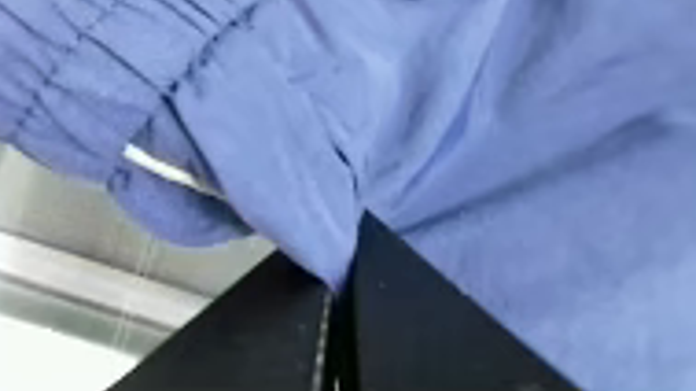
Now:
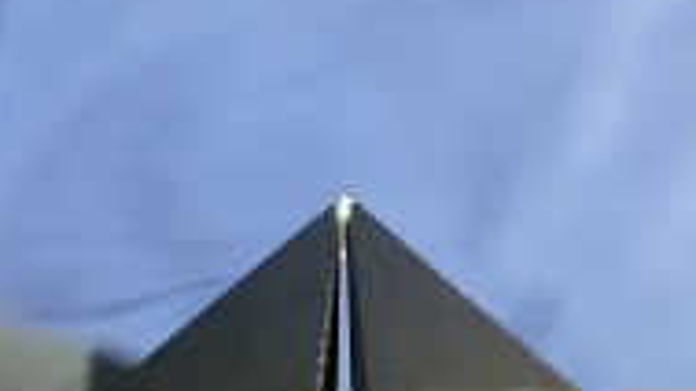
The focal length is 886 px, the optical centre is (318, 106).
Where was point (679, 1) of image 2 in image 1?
out of view
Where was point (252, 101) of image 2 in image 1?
out of view
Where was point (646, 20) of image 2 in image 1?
out of view
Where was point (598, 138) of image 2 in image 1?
out of view
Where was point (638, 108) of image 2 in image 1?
out of view
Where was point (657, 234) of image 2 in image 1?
out of view
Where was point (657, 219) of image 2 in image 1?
out of view
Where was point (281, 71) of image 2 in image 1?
out of view
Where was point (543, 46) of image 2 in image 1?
out of view
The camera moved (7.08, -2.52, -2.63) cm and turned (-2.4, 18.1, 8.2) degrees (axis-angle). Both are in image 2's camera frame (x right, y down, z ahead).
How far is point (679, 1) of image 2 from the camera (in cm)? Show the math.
Same point in image 1: out of view, so can't triangulate
Estimated depth ≈ 34.7 cm
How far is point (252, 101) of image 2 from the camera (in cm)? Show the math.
Same point in image 1: out of view, so can't triangulate
Estimated depth ≈ 30.9 cm
